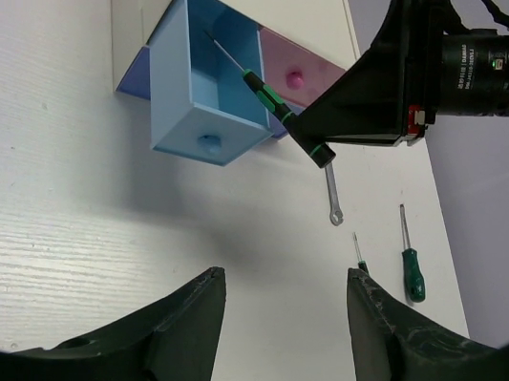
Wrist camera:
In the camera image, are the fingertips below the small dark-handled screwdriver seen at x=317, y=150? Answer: Yes.
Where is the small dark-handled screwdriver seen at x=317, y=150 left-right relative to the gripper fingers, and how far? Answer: Right by 1.9 centimetres.
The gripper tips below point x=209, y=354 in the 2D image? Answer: No.
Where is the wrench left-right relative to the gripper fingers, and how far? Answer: Right by 6.3 centimetres.
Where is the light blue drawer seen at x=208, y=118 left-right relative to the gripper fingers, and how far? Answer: Left by 6.3 centimetres.
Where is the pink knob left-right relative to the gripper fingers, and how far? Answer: Right by 0.1 centimetres.
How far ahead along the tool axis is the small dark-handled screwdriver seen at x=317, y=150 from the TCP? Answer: 15.1 centimetres.
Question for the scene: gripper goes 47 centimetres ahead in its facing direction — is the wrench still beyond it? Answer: No.
